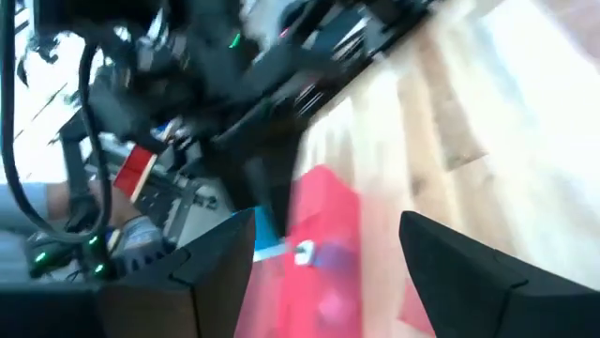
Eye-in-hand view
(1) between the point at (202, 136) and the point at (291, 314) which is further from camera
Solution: the point at (291, 314)
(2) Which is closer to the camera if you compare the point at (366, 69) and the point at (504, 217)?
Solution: the point at (504, 217)
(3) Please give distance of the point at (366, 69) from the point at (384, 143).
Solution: 19.9cm
